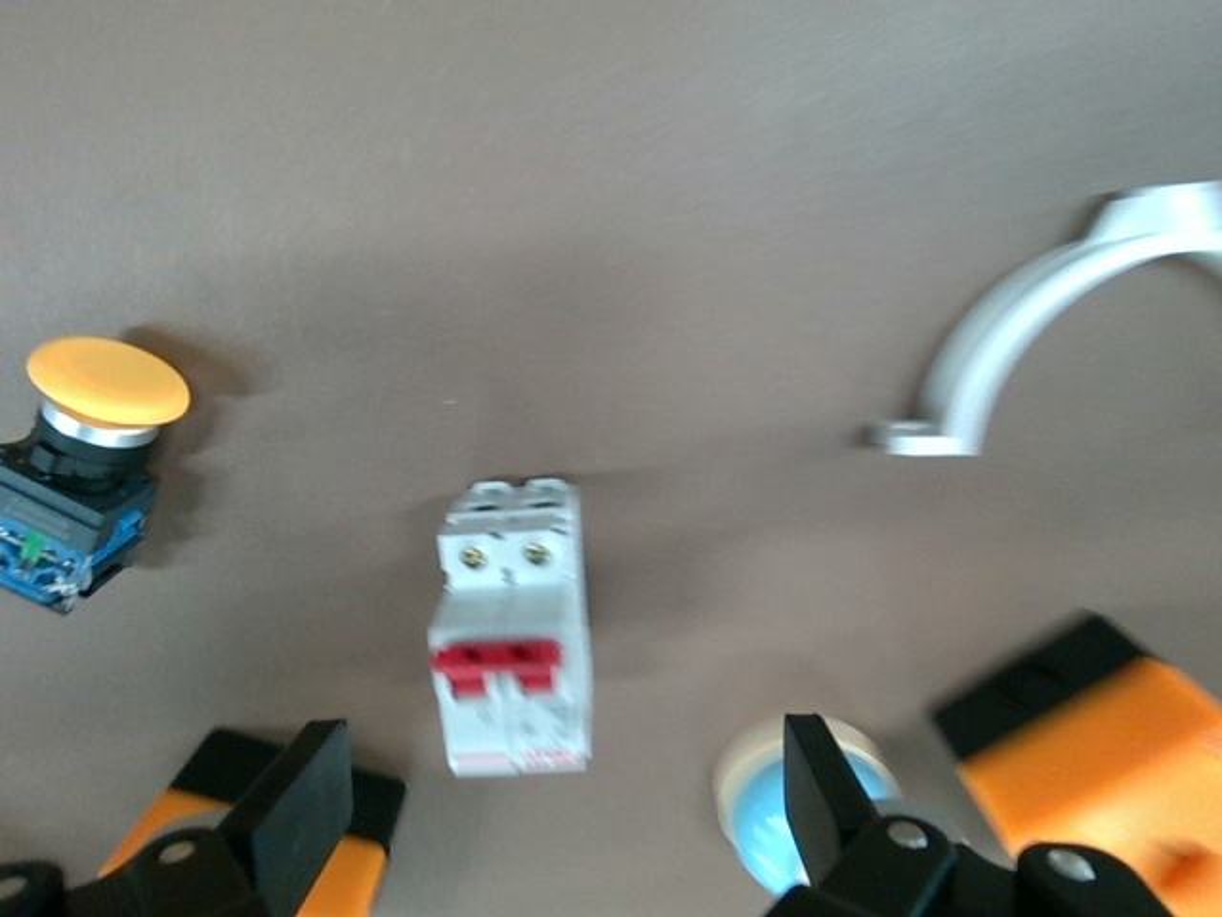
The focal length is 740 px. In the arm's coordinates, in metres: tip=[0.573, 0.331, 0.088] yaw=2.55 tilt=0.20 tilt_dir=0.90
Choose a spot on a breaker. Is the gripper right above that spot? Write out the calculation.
Breaker: at (510, 652)
Going straight down, the gripper lands at: (573, 659)
Gap right in the picture ~ -0.016 m
Gap up in the picture ~ 0.005 m
Picture right, in the arm's axes = (cos(yaw), sin(yaw)) = (cos(2.55), sin(2.55)) = (-0.830, 0.558)
Picture up, in the arm's axes = (-sin(yaw), cos(yaw)) = (-0.558, -0.830)
Move = gap right * picture right + gap up * picture up = -0.016 * (-0.830, 0.558) + 0.005 * (-0.558, -0.830) = (0.010, -0.013) m
Goal = tip + move = (0.573, 0.331) + (0.010, -0.013) = (0.583, 0.318) m
Distance to move = sqrt(0.010**2 + (-0.013)**2) = 0.016 m
Lined up (within 0.02 m)? 0.016 < 0.02, so yes
